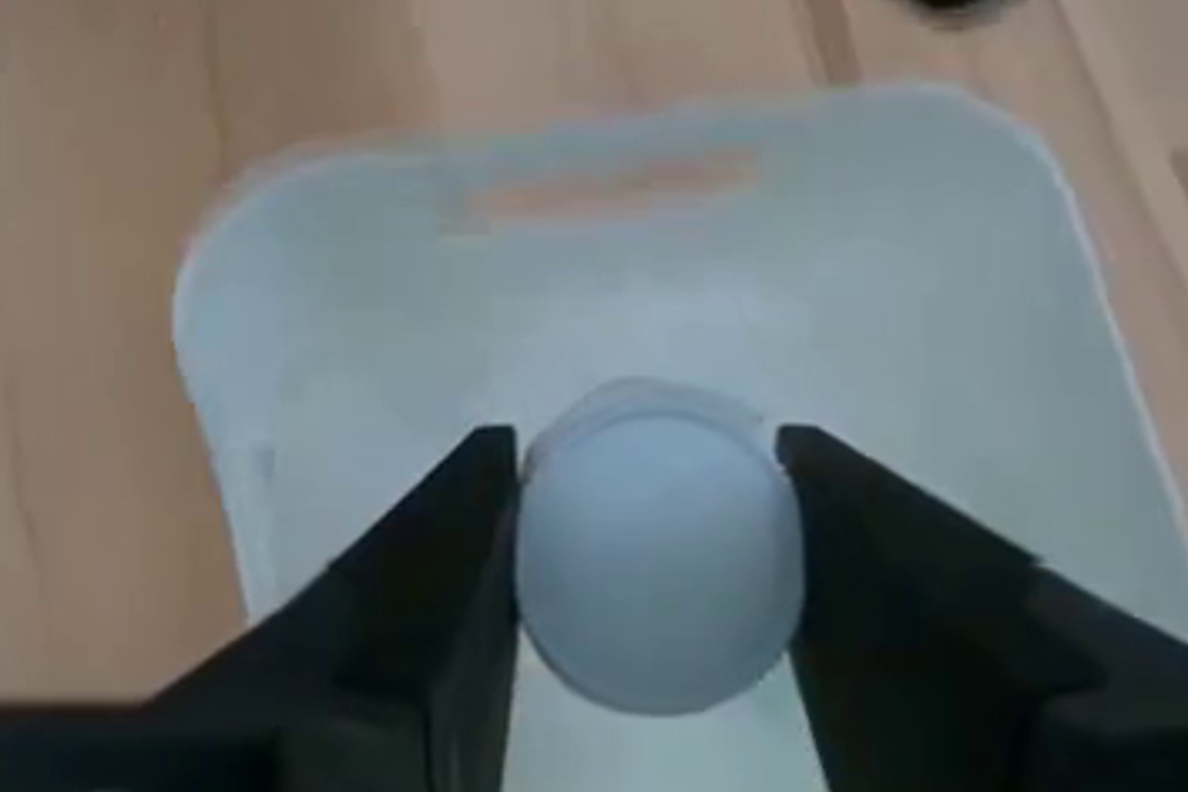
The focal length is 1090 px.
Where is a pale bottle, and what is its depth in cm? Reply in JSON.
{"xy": [646, 555], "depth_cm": 9.2}
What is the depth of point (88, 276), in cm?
21.6
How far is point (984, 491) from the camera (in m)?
0.239
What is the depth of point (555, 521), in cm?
9.3
